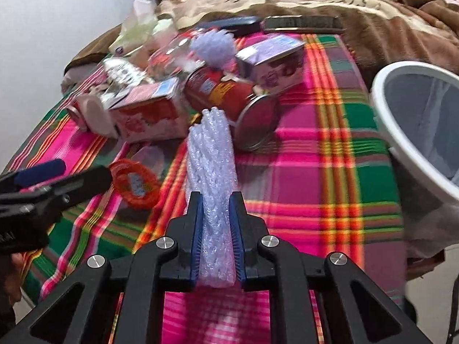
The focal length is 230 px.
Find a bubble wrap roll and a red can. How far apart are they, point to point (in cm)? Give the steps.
Bubble wrap roll: at (212, 177), depth ≈ 12.4 cm
Red can: at (253, 113), depth ≈ 16.0 cm
Offset in the image plane ≈ 5.0 cm
Depth offset = 16.0 − 12.4 = 3.6 cm
Distance = √(offset in the image plane² + depth offset²) = √(5.0² + 3.6²) = 6.2 cm
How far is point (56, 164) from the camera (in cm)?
18.7
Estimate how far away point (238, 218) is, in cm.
9.2
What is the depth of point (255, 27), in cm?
36.6
